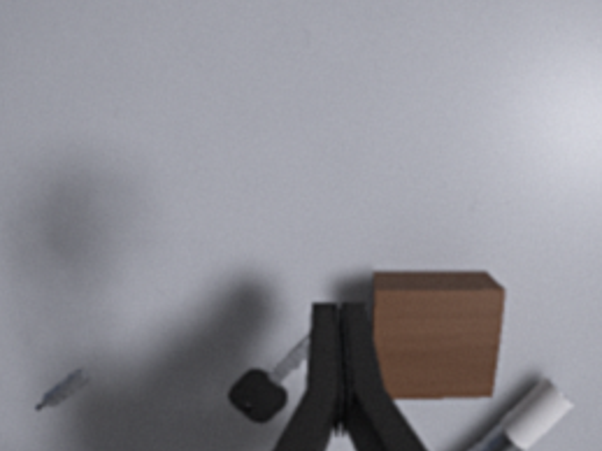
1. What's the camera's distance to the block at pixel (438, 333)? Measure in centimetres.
~15.2 centimetres
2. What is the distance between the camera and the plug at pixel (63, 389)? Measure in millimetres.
~198 millimetres
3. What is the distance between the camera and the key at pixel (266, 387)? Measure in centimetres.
~18.9 centimetres
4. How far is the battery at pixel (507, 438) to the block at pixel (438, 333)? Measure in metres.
~0.067 metres
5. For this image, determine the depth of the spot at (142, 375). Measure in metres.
~0.200 metres
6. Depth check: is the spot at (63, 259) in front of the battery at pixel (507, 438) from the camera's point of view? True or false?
False
